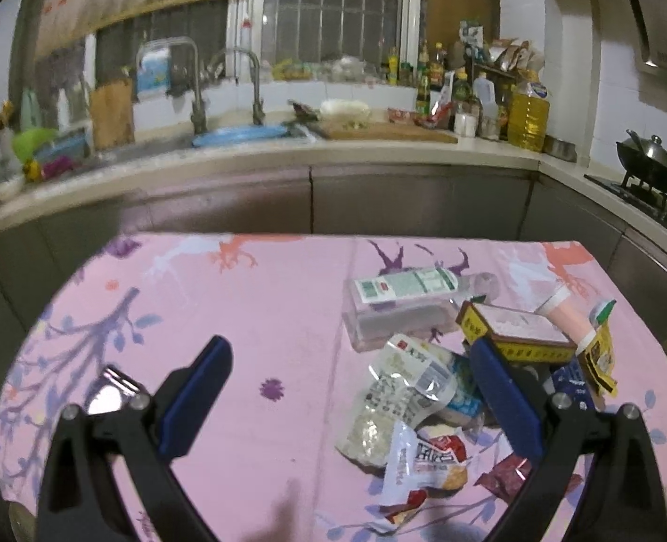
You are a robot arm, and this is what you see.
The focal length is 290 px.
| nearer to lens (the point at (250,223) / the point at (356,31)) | The point at (250,223). |
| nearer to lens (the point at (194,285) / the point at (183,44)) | The point at (194,285). |
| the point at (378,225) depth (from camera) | 723 mm. |
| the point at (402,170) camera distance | 656 mm. |
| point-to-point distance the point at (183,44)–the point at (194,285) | 801 mm. |
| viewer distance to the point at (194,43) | 607 mm. |
